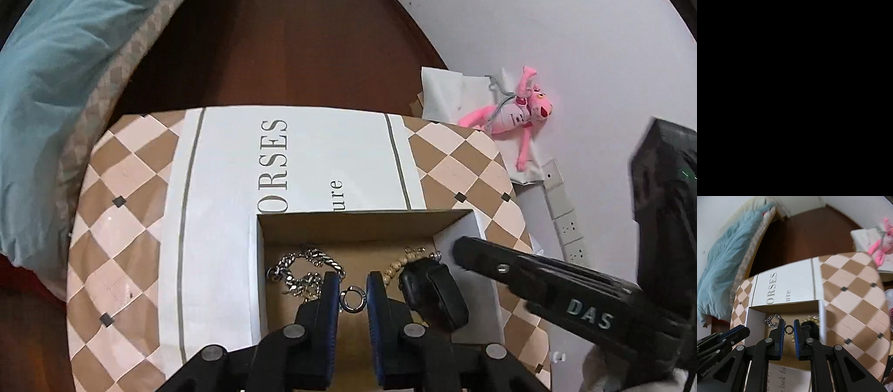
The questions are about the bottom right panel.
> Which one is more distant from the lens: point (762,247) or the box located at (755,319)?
Point (762,247).
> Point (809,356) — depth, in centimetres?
6.7 centimetres.
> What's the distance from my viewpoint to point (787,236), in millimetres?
1229 millimetres.
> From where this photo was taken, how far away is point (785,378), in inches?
6.7 inches.
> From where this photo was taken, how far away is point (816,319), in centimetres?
20.2 centimetres.
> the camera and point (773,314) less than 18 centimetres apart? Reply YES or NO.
NO.
